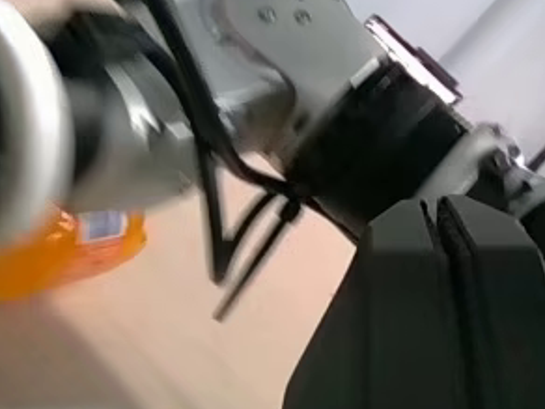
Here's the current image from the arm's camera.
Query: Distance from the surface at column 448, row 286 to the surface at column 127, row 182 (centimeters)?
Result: About 14.6 cm
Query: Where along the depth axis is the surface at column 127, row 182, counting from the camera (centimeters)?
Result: About 20.7 cm
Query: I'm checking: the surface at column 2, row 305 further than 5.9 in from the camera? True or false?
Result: True
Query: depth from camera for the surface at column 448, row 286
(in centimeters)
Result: About 7.3 cm
